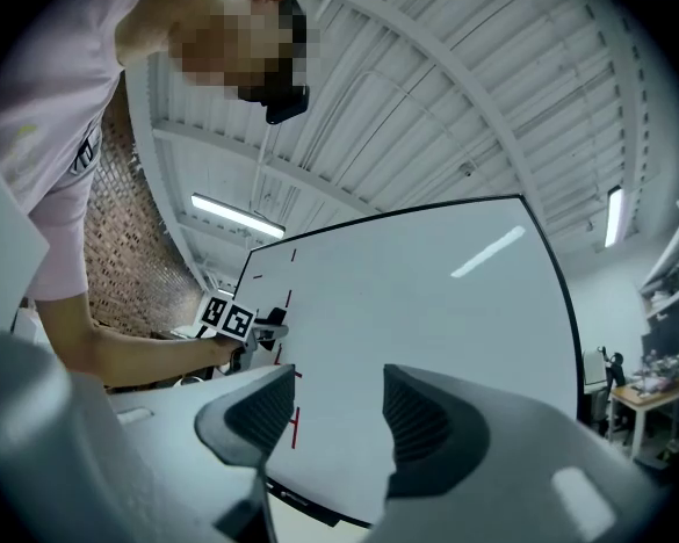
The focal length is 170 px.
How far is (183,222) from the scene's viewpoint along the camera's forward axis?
2395 millimetres

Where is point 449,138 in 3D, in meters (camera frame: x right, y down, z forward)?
(0.968, -1.178, 1.192)

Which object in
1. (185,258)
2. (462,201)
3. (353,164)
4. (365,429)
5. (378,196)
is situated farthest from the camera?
(185,258)

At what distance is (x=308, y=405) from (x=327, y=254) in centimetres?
47.2

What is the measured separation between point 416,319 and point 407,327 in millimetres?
26

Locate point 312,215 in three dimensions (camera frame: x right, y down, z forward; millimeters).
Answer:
(-360, -766, 2307)

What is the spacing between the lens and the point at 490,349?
0.881ft

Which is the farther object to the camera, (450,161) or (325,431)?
(450,161)

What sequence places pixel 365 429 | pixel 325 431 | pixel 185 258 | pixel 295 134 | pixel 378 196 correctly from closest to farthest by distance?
pixel 365 429 < pixel 325 431 < pixel 295 134 < pixel 378 196 < pixel 185 258

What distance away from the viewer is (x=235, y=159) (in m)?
1.41

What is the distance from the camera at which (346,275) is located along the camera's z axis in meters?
0.53

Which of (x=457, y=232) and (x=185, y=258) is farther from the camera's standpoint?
(x=185, y=258)

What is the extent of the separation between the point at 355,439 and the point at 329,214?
2.27 metres

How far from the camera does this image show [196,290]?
13.321 feet

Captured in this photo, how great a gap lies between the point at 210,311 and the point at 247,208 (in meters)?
2.43

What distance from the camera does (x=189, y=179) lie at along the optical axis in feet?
5.89

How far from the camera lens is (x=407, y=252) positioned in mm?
472

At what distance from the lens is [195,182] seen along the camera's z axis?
72.93 inches

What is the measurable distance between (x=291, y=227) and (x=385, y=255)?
233.0cm

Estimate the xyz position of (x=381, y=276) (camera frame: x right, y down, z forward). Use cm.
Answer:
(11.5, 1.4, 47.5)

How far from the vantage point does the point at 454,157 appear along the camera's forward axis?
1329 millimetres

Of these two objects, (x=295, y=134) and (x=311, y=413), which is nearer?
(x=311, y=413)

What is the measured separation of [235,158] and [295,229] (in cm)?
133.2
